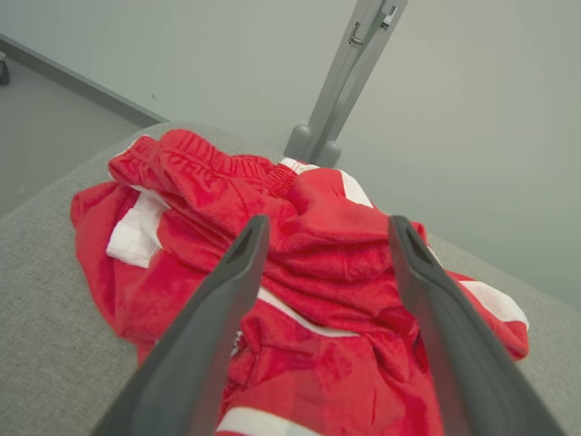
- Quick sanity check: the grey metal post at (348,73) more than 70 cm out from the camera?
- no
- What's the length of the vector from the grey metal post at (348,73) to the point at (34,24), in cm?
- It comes to 66.5 cm.
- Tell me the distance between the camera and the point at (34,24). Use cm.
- I'd say 61.5 cm.
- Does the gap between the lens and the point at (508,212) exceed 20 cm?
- yes
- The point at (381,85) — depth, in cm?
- 45.8 cm or so.
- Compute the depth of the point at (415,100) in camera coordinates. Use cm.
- Close to 45.5 cm.
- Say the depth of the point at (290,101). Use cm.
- The camera is 52.2 cm from the point at (290,101).
